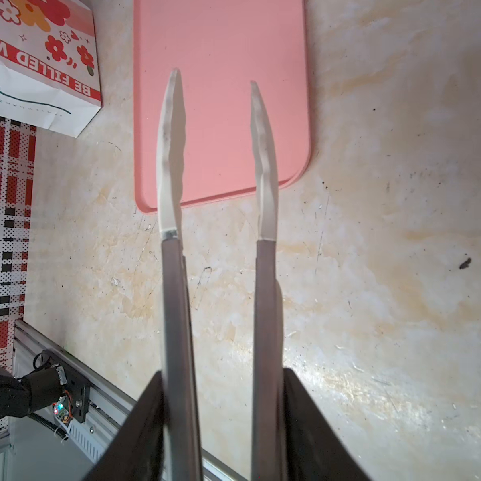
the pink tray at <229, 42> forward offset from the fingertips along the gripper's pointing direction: 32 centimetres.
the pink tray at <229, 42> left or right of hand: Right.
